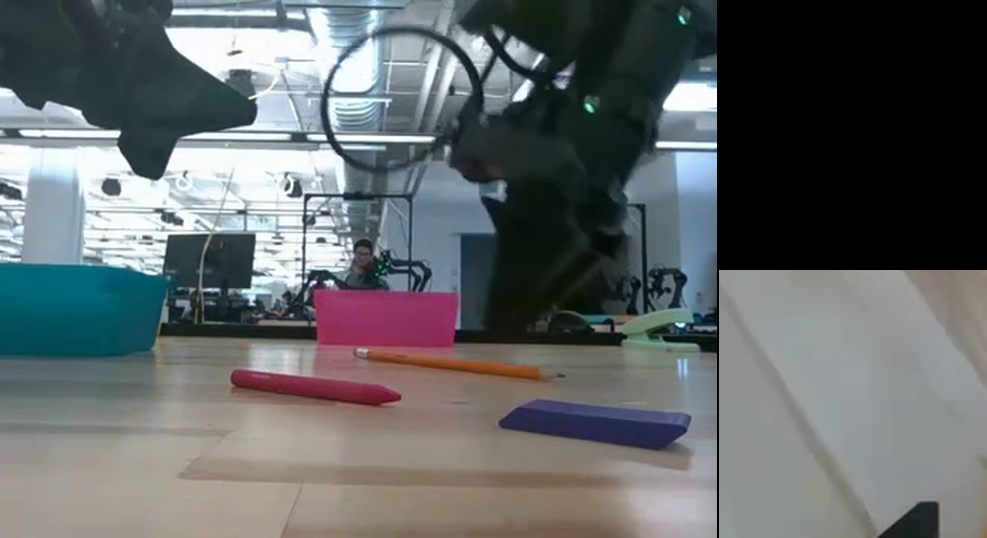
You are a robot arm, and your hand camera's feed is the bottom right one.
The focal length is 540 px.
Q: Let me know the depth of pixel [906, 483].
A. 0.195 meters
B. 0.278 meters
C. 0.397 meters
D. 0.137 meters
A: D.
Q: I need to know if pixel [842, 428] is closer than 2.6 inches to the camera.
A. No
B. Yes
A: A.
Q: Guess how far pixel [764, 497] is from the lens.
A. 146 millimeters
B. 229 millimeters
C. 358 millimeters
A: A.
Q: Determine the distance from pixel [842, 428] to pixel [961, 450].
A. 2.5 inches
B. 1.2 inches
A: B.
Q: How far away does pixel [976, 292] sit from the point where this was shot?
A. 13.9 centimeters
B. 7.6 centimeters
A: A.
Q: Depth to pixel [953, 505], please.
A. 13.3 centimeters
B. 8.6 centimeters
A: A.
